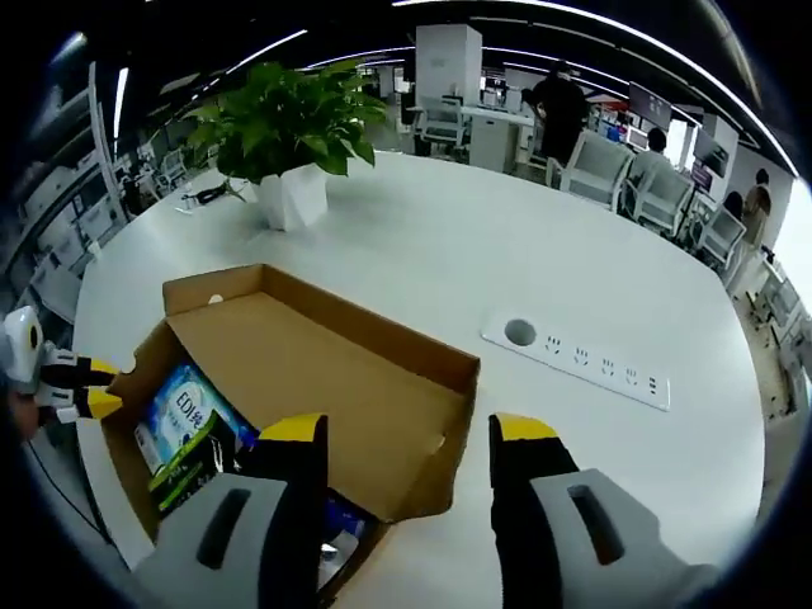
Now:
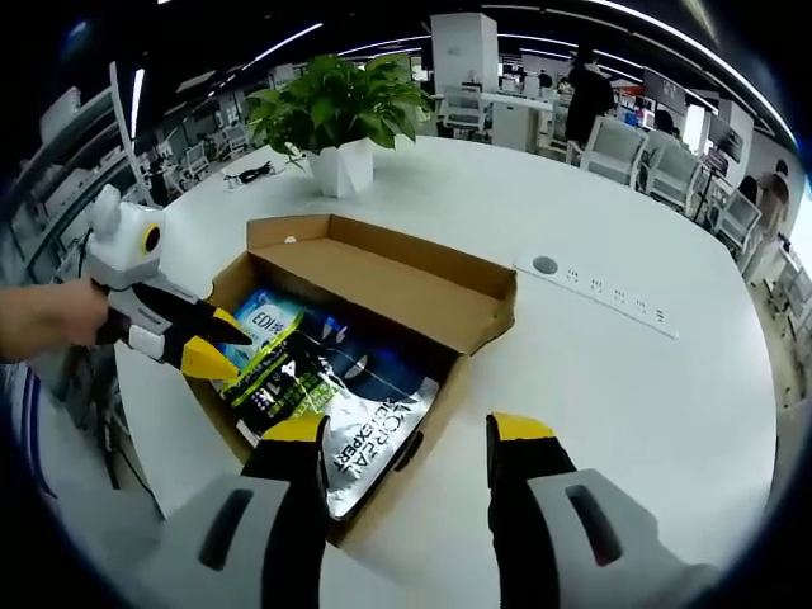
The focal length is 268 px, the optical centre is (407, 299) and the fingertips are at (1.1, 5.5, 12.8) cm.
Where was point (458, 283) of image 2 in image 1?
[409, 369]
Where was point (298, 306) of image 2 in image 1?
[215, 397]
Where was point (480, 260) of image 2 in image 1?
[437, 345]
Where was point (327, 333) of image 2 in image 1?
[239, 447]
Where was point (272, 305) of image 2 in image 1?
[195, 383]
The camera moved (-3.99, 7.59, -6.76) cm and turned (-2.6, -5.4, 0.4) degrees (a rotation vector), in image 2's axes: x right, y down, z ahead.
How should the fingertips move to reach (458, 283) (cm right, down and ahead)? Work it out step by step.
Match in image 1: (409, 369)
Lens distortion: small
Without the rotation = (409, 369) rotated by (2.6, 5.4, -0.4) degrees = (435, 356)
Parallax in y = 356 - 283 = 73 px
Pixels from centre = 356 - 299 = 57 px
Depth = (focal length * move down - pixels from centre * move ahead) / parallax = (268 * 7.59 - 57 * (-6.76)) / 73 = (2034.12 - (-385.32)) / 73 = 2419.44 / 73 = 33.1 cm
Right of the camera = (x - centre x) * depth / focal length = (458 - 407) * 33.1 / 268 = 6.3 cm
Down from the camera = (y - centre y) * depth / focal length = (283 - 299) * 33.1 / 268 = -2.0 cm
Offset = (right, down, depth) - fingertips = (6.3, -2.0, 33.1) - (1.1, 5.5, 12.8) = (5.2, -7.5, 20.3) cm
Would the fingertips close on that exact spot? no
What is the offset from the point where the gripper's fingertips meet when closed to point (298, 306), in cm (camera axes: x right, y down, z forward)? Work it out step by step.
Match in image 1: (215, 397)
Lens distortion: too large to triangulate
Depth by eye: about 27.9 cm
Right of the camera: about -12.1 cm
Down from the camera: about 0.7 cm
Offset = (right, down, depth) - fingertips = (-12.1, 0.7, 27.9) - (1.1, 5.5, 12.8) = (-13.2, -4.8, 15.1) cm
Would the fingertips close on that exact spot? no
